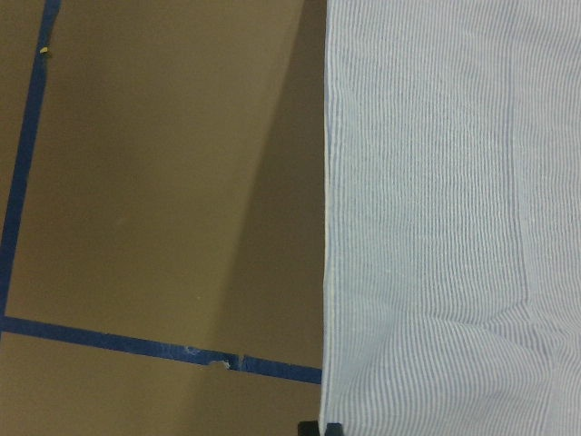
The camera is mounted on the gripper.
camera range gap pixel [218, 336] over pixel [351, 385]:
1.7in
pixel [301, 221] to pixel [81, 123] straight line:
6.0in
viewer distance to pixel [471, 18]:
10.7in
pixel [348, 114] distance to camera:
10.5in
